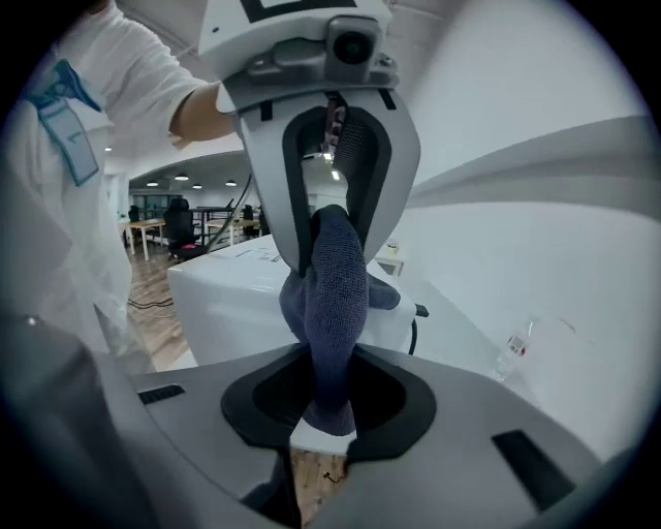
Query: How far from the camera would you say the spot at pixel (404, 275) is? Measure in m.
Result: 1.514 m
Query: How far from the camera would you say the dark blue cloth at (337, 301) is? Measure in m.
Result: 0.082 m
Query: How far from the camera would you say the spot at pixel (402, 169) is? Measure in m.
Result: 0.075 m
Query: How far from the camera would you say the spot at pixel (435, 260) is? Measure in m.
Result: 1.001 m
Query: How far from the camera would you say the spot at pixel (385, 196) is? Measure in m.
Result: 0.079 m
Query: How far from the camera would you say the spot at pixel (433, 203) is? Measure in m.
Result: 1.121 m
Query: How much farther off is the spot at pixel (227, 148) than the spot at pixel (293, 215)? Measure in m.
Result: 2.086 m
